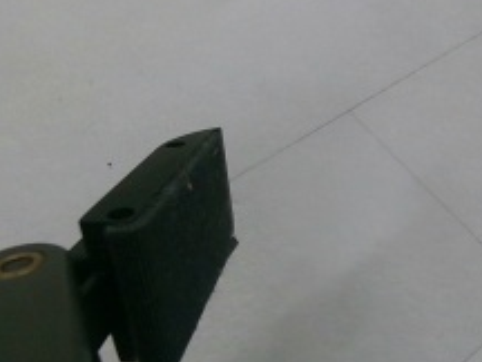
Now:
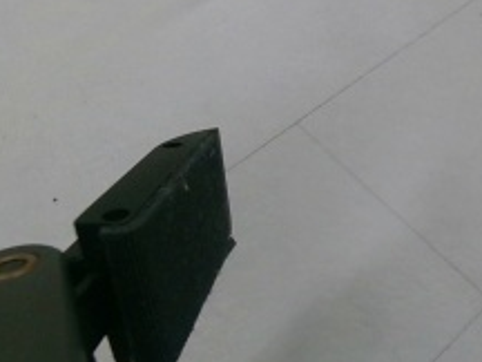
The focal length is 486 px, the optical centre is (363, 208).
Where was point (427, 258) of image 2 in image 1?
[473, 250]
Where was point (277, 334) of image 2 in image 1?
[327, 311]
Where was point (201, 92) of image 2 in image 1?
[256, 73]
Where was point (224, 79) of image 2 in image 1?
[278, 62]
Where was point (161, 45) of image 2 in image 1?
[217, 25]
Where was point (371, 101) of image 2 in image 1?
[422, 96]
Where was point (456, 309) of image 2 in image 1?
out of view
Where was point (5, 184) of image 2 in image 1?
[60, 145]
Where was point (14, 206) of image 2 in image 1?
[69, 167]
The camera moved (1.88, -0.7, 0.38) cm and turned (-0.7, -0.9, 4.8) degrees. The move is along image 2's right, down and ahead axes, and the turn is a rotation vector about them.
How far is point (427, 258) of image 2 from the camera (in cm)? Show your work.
In image 1: (473, 250)
Lens distortion: small
Without the rotation = (473, 250) rotated by (0.7, 0.9, -4.8) degrees = (484, 234)
Parallax in x = 484 − 427 = 57 px
Pixels from centre = 484 − 363 = 121 px
Depth = (focal length × move right − pixels from centre × move ahead) / parallax = (486 × 1.88 − 121 × 0.38) / 57 = (913.68 − 45.98) / 57 = 867.7 / 57 = 15.2 cm
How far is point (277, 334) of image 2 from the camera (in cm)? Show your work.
In image 1: (327, 311)
Lens distortion: small
Without the rotation = (327, 311) rotated by (0.7, 0.9, -4.8) degrees = (343, 307)
Parallax in x = 343 − 277 = 66 px
Pixels from centre = 343 − 363 = -20 px
Depth = (focal length × move right − pixels from centre × move ahead) / parallax = (486 × 1.88 − (-20) × 0.38) / 66 = (913.68 − (-7.6)) / 66 = 921.28 / 66 = 14.0 cm
